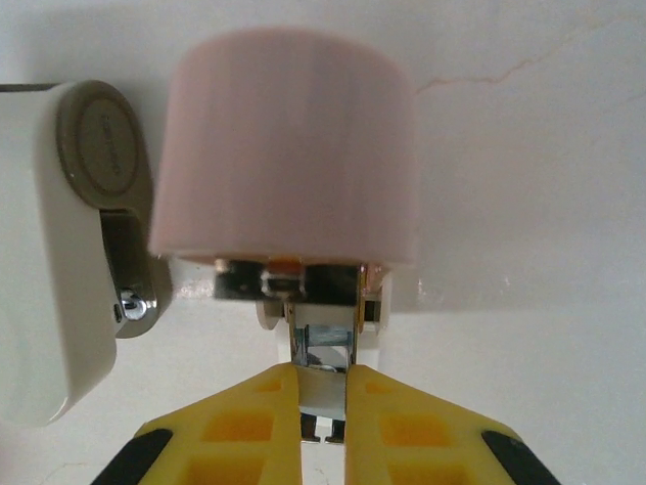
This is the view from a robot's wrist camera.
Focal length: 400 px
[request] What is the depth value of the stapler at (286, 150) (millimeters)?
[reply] Approximately 56 millimeters
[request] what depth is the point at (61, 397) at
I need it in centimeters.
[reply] Approximately 7.5 centimeters
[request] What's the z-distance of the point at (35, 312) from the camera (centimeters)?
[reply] Approximately 7.1 centimeters
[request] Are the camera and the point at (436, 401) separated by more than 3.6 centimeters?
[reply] Yep
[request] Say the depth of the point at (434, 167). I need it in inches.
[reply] Approximately 3.6 inches
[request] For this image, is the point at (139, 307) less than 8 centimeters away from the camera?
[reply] Nope
